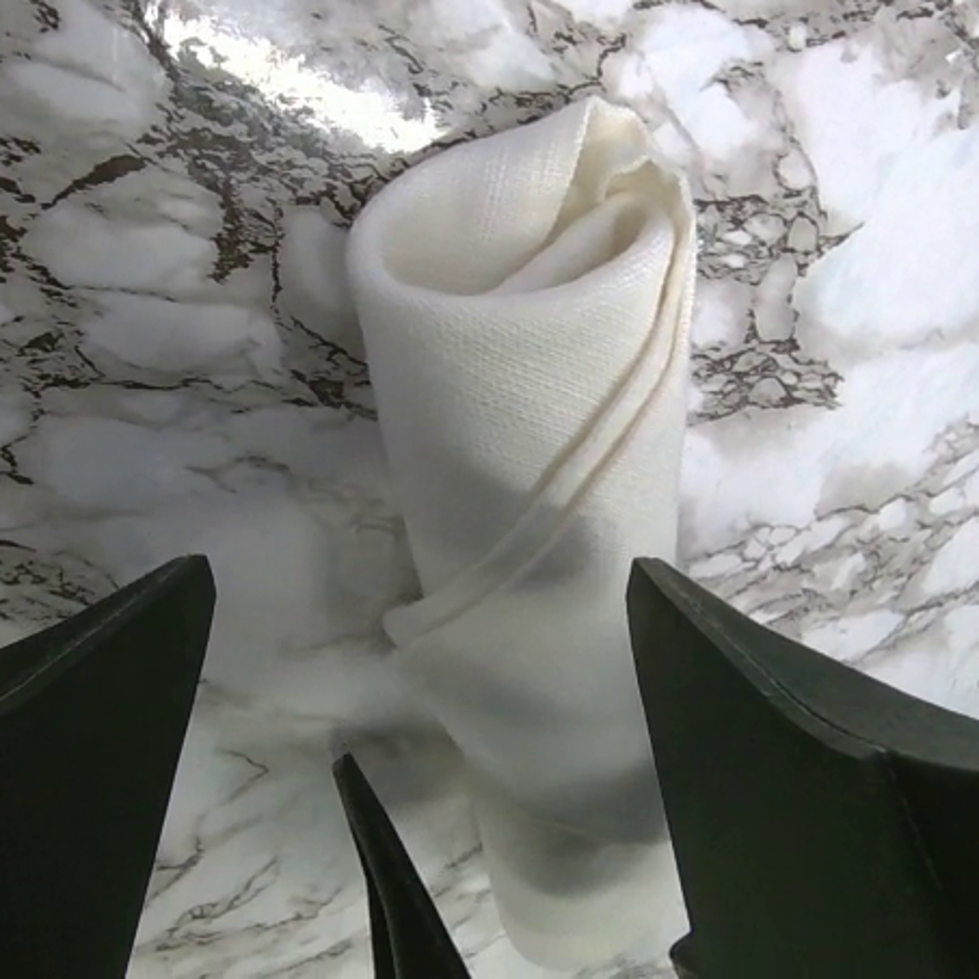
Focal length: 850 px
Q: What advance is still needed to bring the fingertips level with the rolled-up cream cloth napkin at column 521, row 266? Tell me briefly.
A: Roughly 4.1 cm.
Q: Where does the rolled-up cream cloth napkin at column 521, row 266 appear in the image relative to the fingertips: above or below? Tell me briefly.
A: The rolled-up cream cloth napkin at column 521, row 266 appears above the fingertips in the image.
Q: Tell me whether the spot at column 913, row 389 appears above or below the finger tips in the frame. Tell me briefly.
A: In the frame, the spot at column 913, row 389 is above the finger tips.
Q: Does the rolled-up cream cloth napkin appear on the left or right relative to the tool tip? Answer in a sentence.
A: It's right for the rolled-up cream cloth napkin.
